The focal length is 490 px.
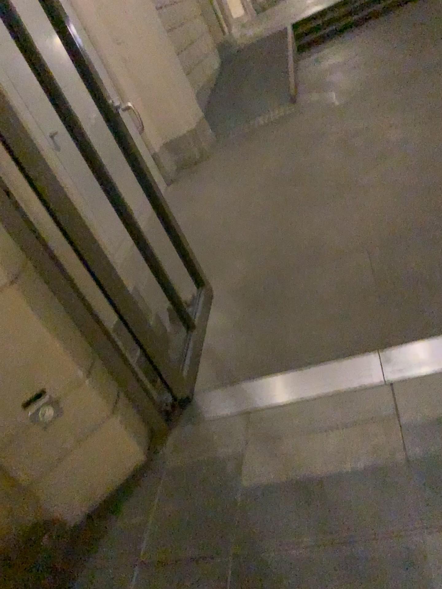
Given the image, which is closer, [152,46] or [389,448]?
[389,448]

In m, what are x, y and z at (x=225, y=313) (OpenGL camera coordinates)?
(0.03, -0.12, -2.41)

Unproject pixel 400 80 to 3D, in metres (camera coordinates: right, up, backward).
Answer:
(1.70, 1.95, -4.58)

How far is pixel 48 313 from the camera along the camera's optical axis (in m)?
1.54

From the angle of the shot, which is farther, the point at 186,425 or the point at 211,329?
the point at 211,329

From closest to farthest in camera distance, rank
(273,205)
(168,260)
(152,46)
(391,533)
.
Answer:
(391,533) < (168,260) < (273,205) < (152,46)

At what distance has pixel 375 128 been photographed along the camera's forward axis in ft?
12.2

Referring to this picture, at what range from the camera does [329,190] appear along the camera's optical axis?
3119 millimetres

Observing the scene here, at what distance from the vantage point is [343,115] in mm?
4395

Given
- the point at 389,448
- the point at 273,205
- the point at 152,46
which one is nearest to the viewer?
the point at 389,448

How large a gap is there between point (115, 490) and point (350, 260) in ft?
4.72

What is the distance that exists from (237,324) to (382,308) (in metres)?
0.67

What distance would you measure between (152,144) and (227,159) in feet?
2.60

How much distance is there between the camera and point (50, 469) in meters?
1.60

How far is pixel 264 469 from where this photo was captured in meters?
1.53

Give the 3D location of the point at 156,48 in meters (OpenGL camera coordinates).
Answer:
(-0.60, 2.29, -4.66)

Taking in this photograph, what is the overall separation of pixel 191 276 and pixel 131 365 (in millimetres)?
702

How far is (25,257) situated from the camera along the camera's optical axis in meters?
1.49

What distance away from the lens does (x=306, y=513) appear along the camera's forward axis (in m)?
1.35

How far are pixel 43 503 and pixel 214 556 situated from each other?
0.62 metres

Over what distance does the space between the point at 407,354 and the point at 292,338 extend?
0.49 metres

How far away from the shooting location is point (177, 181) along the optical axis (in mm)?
4738

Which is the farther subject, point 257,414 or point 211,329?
point 211,329
